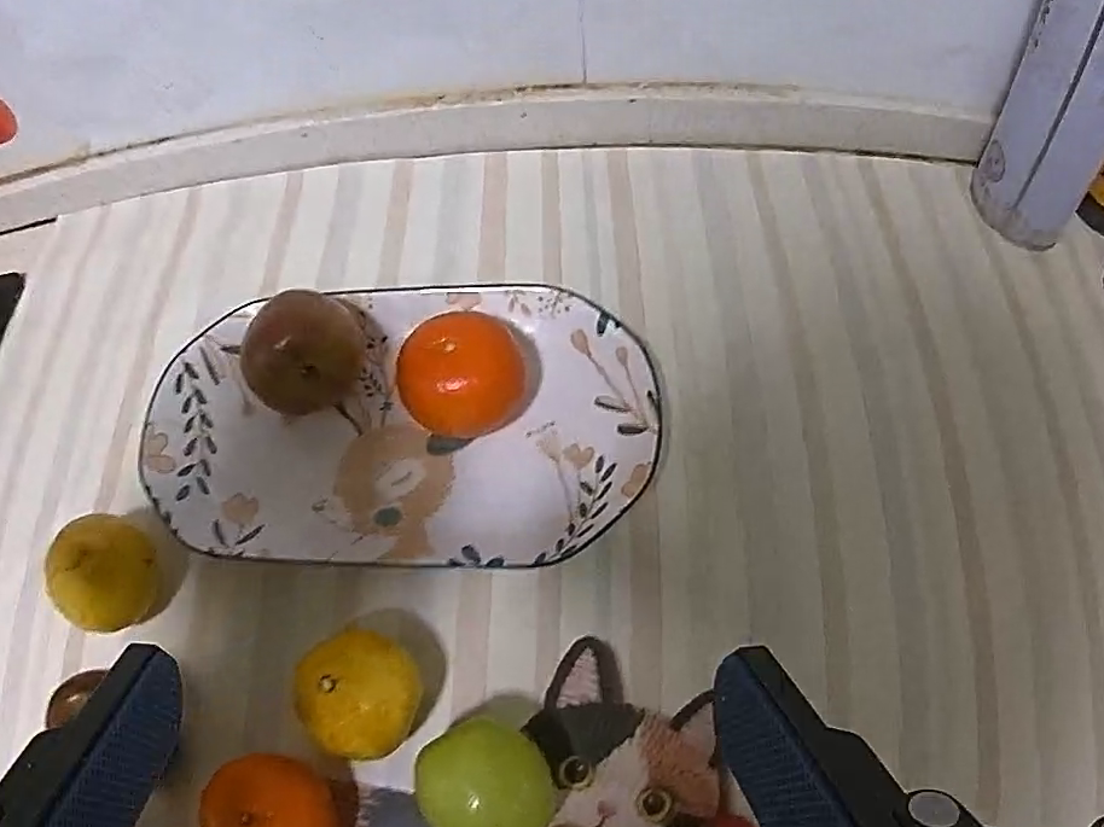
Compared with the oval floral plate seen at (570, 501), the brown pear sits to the left in the photo.
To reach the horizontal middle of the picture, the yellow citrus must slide right.
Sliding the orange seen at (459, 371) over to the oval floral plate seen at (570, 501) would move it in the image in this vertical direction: down.
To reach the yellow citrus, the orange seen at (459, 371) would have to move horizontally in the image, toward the left.
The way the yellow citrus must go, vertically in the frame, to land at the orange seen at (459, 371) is up.
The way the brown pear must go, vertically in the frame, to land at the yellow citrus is down.
